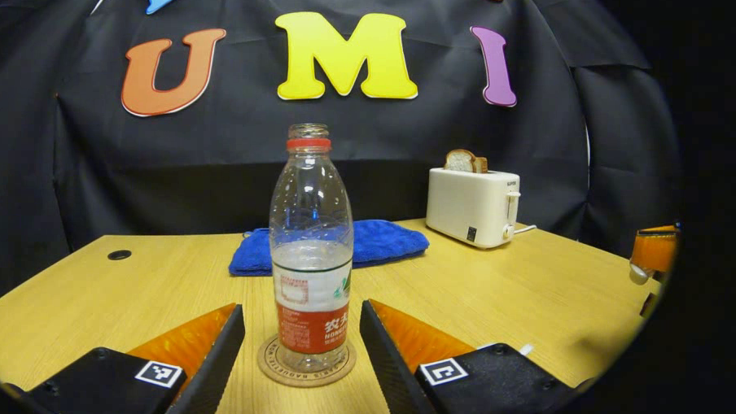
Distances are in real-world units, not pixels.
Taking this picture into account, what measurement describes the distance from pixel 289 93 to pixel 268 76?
7.2cm

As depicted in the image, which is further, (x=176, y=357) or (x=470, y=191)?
(x=470, y=191)

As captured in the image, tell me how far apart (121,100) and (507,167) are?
3.352 ft

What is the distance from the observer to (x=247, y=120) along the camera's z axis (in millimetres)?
470

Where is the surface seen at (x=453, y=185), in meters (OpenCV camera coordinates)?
(0.177, -0.047, 0.509)

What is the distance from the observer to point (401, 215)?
645 mm

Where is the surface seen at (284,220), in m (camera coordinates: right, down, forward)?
(-0.048, 0.009, 0.145)

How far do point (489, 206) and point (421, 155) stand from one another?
0.785 ft

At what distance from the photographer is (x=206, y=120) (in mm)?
443

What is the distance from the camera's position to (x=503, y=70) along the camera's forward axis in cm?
57.9

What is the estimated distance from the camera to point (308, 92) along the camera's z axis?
500 millimetres

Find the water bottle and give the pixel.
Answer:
(312,253)

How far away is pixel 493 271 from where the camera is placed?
372 millimetres

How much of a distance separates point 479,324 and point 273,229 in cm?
24.4

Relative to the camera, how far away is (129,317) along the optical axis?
0.17m

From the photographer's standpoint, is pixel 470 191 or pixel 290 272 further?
pixel 470 191

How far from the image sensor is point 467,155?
0.52 meters

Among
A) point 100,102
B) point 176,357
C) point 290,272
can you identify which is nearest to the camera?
point 176,357
